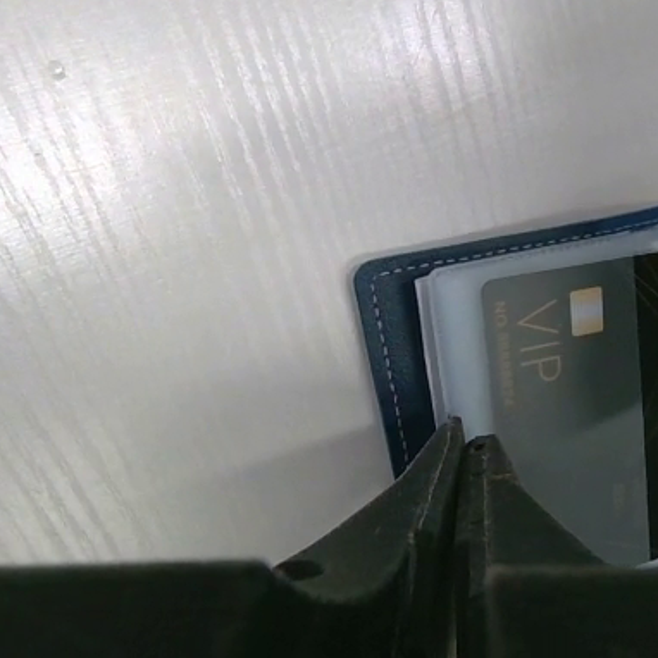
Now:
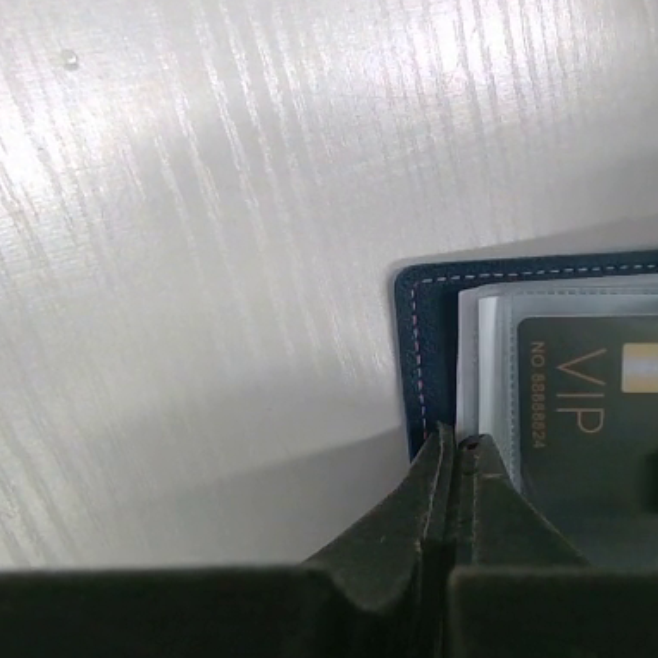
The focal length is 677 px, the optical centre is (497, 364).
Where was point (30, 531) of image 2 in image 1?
[57, 505]
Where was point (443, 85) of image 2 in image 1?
[409, 67]
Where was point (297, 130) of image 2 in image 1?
[272, 120]
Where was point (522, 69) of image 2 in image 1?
[486, 45]
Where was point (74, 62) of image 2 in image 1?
[61, 72]
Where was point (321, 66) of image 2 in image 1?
[290, 57]
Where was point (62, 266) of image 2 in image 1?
[66, 261]
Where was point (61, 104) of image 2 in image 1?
[52, 111]
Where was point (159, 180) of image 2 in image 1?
[147, 176]
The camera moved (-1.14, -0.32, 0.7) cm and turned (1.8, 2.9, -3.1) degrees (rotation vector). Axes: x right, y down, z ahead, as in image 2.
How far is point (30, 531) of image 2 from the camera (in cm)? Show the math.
Match in image 1: (57, 505)
Lens distortion: too large to triangulate
Estimated depth ≈ 12.5 cm
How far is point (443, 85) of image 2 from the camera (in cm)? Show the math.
Match in image 1: (409, 67)
Lens distortion: small
With the camera's turn undone = (409, 67) rotated by (-1.8, -2.9, 3.1) degrees = (391, 85)
Parallax in x = 391 - 443 = -52 px
Pixels from centre = 391 - 497 = -106 px
Depth = (focal length * move right - pixels from centre * move ahead) / parallax = (677 * (-1.14) - (-106) * 0.7) / (-52) = (-771.78 - (-74.2)) / (-52) = -697.58 / (-52) = 13.4 cm
